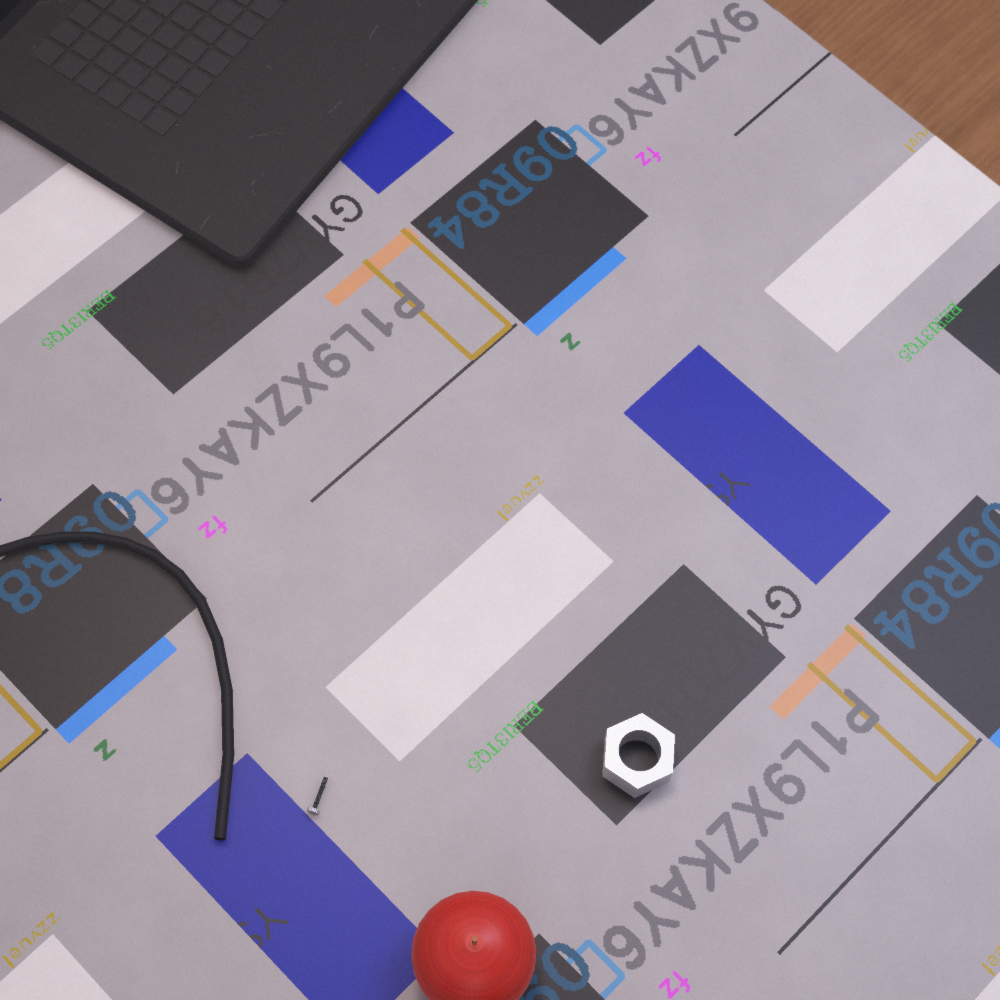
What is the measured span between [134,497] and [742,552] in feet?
1.21

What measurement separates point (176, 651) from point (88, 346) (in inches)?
8.38

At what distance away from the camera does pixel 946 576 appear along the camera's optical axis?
118.1cm

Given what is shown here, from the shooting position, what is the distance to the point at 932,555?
3.894ft

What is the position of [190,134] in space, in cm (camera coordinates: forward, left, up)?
(128.2, 20.2, 23.9)

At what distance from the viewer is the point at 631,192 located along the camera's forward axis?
1.29m

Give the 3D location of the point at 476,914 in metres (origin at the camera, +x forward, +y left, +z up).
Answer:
(1.033, 0.012, -0.218)

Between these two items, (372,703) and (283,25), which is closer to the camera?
(372,703)

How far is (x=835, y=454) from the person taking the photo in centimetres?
121.3

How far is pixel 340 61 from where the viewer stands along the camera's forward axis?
1.31 metres

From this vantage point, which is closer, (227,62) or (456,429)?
(456,429)

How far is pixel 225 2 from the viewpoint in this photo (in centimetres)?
132.4

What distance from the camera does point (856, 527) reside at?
119.3cm

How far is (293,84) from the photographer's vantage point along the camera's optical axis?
1300 mm

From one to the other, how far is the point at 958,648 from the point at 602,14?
500 millimetres

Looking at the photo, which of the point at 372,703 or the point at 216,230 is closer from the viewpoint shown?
the point at 372,703

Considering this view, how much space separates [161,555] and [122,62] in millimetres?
354
